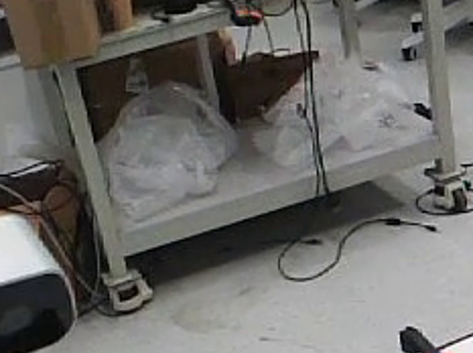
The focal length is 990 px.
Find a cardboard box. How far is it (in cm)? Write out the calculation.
Pixel: (47, 1)
Endpoints: (8, 23), (97, 1)
Span in pixels = sqrt((97 - 8)^2 + (23 - 1)^2) = 92 px
Actual span: about 19.6 cm
Depth = focal length * actual span / span in pixels = 990 * 19.6 / 92 = 210.9 cm
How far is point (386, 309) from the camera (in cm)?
219.6
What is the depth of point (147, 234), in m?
2.42
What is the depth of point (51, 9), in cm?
210.7
